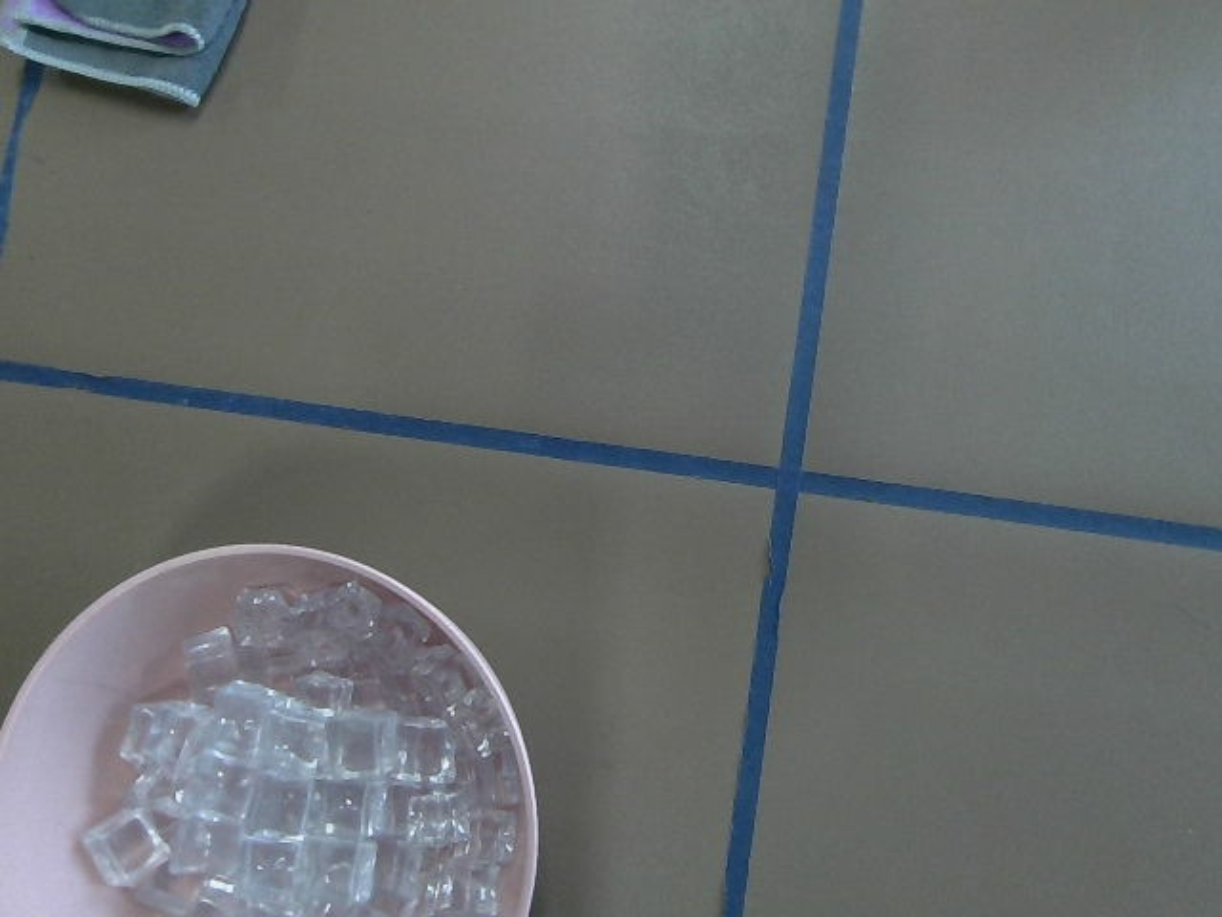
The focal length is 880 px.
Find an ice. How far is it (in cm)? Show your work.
Location: (125, 845)
Edge pixels: (110, 818), (143, 877)
Size in pixels = √((143 - 110)² + (877 - 818)²) = 68 px
Actual size ≈ 2.7 cm
Depth = focal length · actual size / size in pixels = 880 · 2.7 / 68 = 34.9 cm
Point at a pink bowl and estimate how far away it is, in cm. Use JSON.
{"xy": [117, 658], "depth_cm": 35.1}
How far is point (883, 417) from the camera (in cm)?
40.8
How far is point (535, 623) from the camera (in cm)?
40.7
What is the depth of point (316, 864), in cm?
34.4
